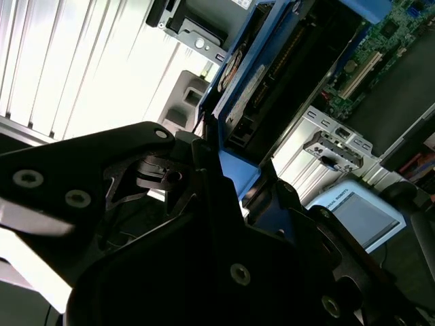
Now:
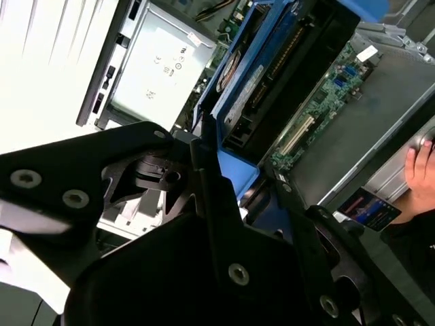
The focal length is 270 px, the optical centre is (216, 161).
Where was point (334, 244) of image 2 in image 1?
on the gripper
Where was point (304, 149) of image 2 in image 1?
[365, 94]
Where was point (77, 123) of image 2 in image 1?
[148, 23]
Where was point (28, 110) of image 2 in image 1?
[67, 48]
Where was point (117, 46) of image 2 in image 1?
out of view
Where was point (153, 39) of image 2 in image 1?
out of view
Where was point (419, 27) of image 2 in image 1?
out of view
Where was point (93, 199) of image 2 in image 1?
on the gripper
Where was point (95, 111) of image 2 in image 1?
[170, 9]
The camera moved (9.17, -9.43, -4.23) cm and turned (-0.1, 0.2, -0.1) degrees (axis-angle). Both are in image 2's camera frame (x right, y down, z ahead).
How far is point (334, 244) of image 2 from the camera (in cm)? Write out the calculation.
Same point in image 1: it moves with the camera, so can't triangulate
Depth ≈ 10.7 cm
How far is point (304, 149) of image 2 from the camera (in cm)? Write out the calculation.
Same point in image 1: (365, 94)
Lens distortion: small
Without the rotation = (365, 94) rotated by (0.1, -0.2, 0.1) degrees = (364, 94)
Shift in x = 364 − 304 = 60 px
Pixels from centre = 364 − 216 = 148 px
Depth = (focal length × move right − pixels from centre × move ahead) ÷ shift = (270 × 9.17 − 148 × (-4.23)) ÷ 60 = (2475.9 − (-626.04)) ÷ 60 = 3101.94 ÷ 60 = 51.7 cm
